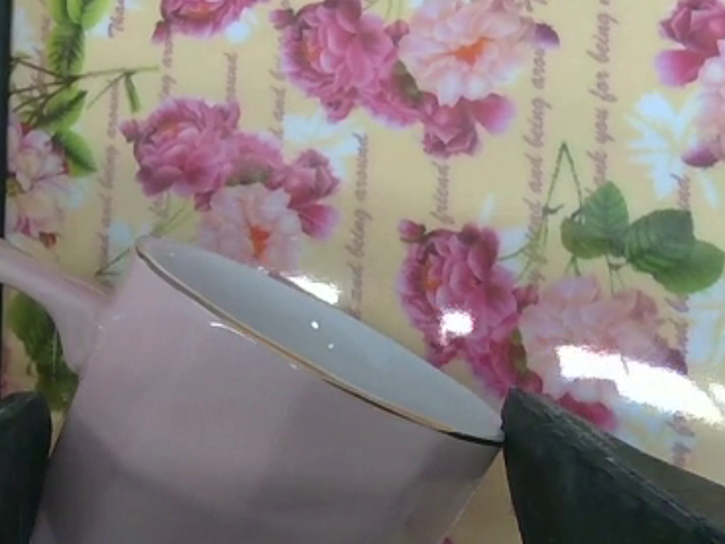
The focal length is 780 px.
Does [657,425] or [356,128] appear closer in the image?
[657,425]

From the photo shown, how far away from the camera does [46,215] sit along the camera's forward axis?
0.22m

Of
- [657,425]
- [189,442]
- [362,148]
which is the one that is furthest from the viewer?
[362,148]

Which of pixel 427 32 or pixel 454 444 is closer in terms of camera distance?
pixel 454 444

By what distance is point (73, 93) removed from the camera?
0.23 m

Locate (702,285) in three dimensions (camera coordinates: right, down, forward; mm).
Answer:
(79, 3, 189)

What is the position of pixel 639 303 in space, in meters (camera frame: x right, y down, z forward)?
(0.065, 0.008, 0.191)

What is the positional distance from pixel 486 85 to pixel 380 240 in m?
0.05

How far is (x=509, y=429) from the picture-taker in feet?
0.48

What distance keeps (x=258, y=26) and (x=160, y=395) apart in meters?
0.13

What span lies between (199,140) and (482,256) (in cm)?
8.4

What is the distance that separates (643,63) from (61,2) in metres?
0.17

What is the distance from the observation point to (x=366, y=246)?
0.668 ft

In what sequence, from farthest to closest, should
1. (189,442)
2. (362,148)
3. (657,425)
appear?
(362,148)
(657,425)
(189,442)

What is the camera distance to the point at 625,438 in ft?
0.62

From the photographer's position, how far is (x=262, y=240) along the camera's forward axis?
20.9 cm

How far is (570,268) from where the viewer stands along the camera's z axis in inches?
7.64

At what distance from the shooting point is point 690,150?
19.3 cm

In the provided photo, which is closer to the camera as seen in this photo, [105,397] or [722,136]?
[105,397]

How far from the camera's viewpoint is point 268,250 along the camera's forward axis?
208 mm

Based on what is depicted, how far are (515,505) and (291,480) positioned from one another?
0.05 m

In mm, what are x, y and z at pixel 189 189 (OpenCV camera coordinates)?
(-49, -23, 215)

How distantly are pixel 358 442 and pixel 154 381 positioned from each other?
1.33 inches
